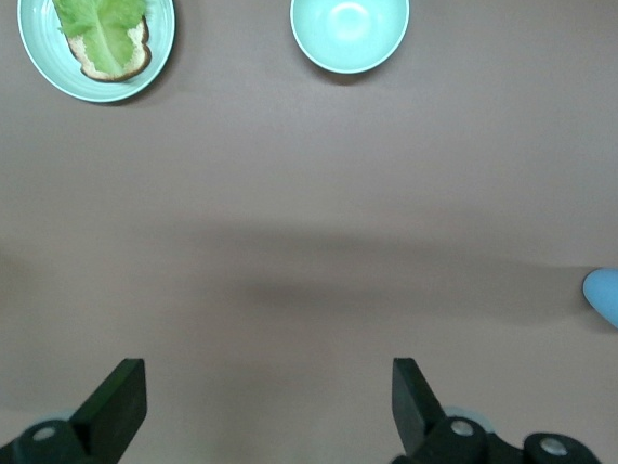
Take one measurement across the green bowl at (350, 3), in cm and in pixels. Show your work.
Real span: about 13.7 cm
Edges: (290, 11), (408, 11)
Apparent span = 408 - 290 = 118 px
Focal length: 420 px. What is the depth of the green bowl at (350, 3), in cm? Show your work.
Depth = focal length * real span / apparent span = 420 * 13.7 / 118 = 48.8 cm
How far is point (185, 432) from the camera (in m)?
0.632
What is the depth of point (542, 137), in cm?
53.9
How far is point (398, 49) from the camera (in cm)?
53.2
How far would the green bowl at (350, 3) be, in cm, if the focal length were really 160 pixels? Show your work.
Depth = focal length * real span / apparent span = 160 * 13.7 / 118 = 18.6 cm
